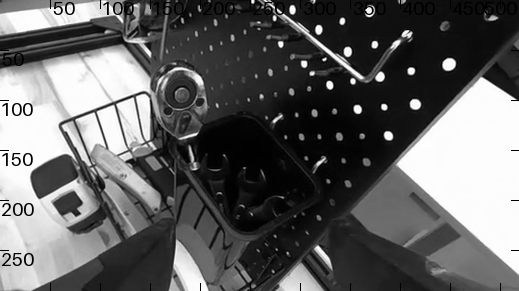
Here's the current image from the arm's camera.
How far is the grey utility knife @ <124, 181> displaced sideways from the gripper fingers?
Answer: 5.6 inches left
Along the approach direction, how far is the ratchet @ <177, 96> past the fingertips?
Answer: 4.3 inches
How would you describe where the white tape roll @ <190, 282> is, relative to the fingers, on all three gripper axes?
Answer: 1.6 inches left, then 5.7 inches down, then 6.0 inches forward
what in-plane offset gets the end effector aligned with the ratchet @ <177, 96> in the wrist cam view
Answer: 1.5 inches left, then 1.2 inches up
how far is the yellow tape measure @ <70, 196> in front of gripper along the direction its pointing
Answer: 8.5 inches
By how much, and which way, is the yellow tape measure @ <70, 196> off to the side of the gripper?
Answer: 6.7 inches left
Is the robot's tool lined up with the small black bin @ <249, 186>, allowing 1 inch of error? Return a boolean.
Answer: False
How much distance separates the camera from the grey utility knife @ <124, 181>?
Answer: 17.5 inches
